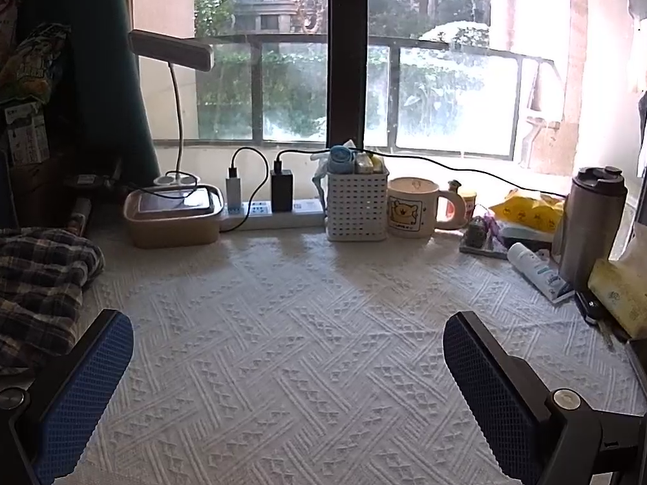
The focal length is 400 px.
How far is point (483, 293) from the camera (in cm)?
47.4
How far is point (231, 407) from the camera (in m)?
0.322
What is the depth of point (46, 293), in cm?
37.5
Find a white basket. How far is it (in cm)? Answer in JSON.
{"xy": [358, 217], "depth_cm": 62.6}
